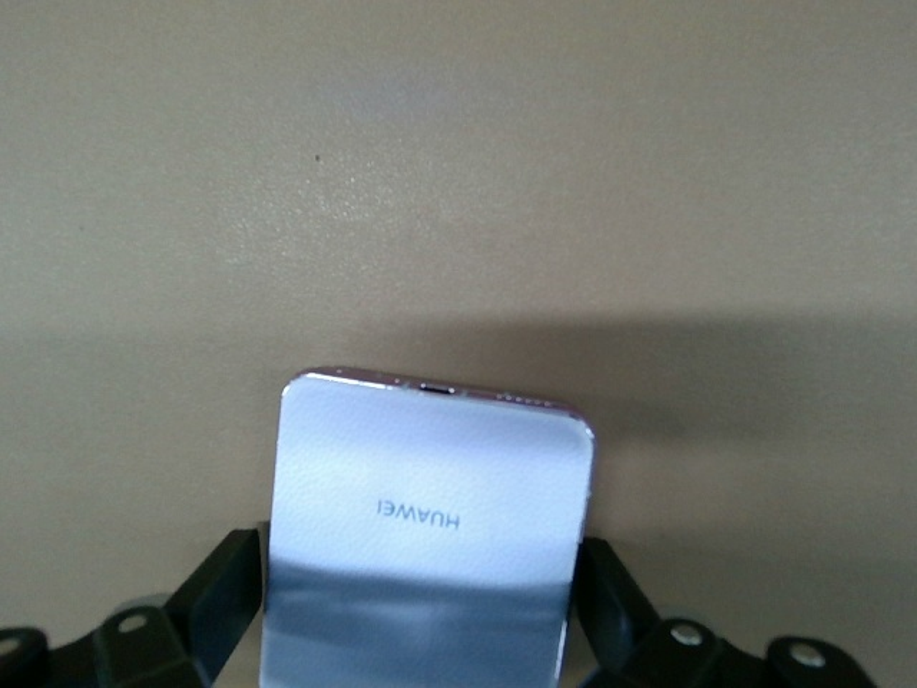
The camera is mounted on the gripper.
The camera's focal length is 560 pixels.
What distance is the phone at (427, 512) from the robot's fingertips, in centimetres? Roughly 4.2 centimetres.
